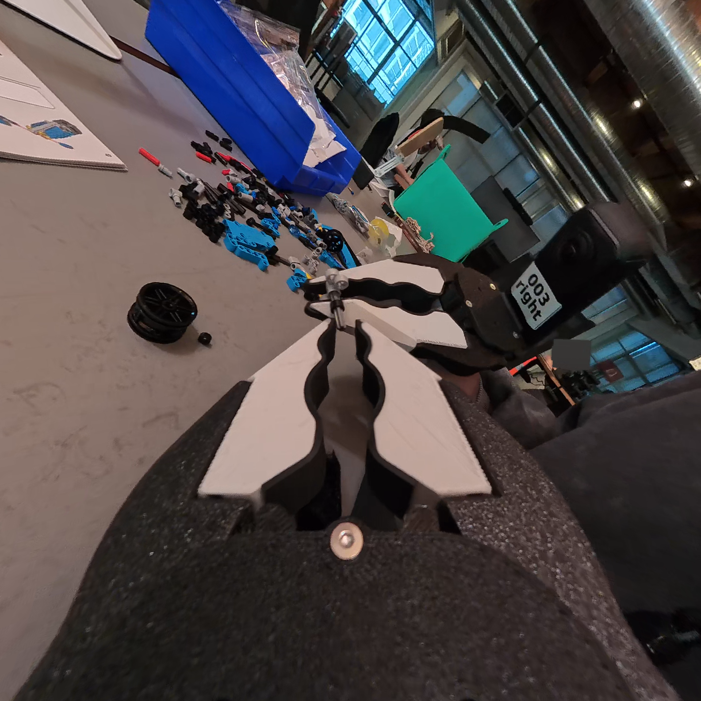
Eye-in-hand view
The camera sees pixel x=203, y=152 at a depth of 33.1 cm.
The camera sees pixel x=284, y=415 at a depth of 8.2 cm.
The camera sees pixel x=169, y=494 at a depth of 6.3 cm.
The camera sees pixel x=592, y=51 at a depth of 359.1 cm.
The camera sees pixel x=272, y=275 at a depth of 29.8 cm.
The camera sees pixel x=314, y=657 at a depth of 4.0 cm.
